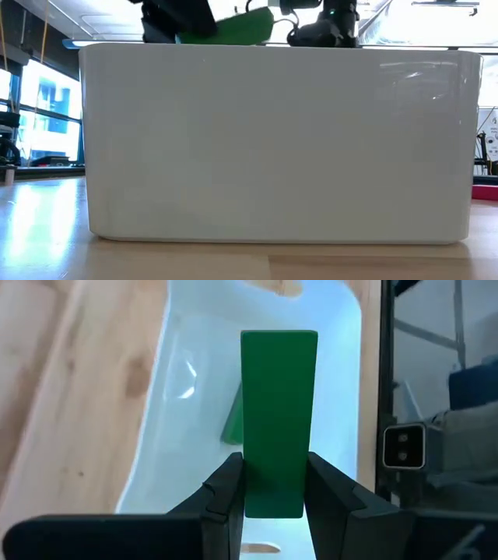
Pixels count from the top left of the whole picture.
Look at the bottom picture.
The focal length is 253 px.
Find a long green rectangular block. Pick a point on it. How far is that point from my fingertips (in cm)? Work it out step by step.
Where the fingertips would meet: at (274, 466), depth ≈ 11.0 cm
Long green rectangular block: at (278, 420), depth ≈ 8.9 cm
Ahead = object depth - fingertip depth = 8.9 - 11.0 = -2.1 cm
Right of the fingertips ≈ 0.0 cm
Down from the fingertips ≈ -2.0 cm
Total distance = √(ahead² + right² + down²) = √((-2.1)² + 0.0² + (-2.0)²) = 2.9 cm
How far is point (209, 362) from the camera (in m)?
0.23
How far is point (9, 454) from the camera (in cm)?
17.2
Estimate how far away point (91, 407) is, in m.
0.19
